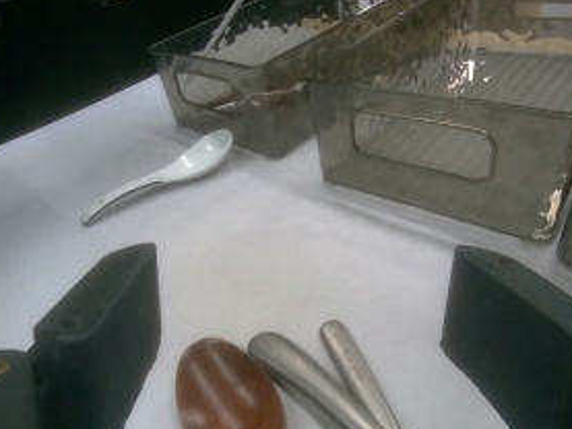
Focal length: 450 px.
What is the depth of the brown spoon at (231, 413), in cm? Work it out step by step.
True size ≈ 4.3 cm
Edge pixels: (179, 417), (282, 411)
Size in the image = √((282 - 179)² + (417 - 411)²) = 103 px
Depth = focal length × true size / size in the image = 450 × 4.3 / 103 = 18.8 cm
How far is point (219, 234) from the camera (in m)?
0.302
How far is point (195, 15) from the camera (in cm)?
114.8
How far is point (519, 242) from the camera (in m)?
0.243
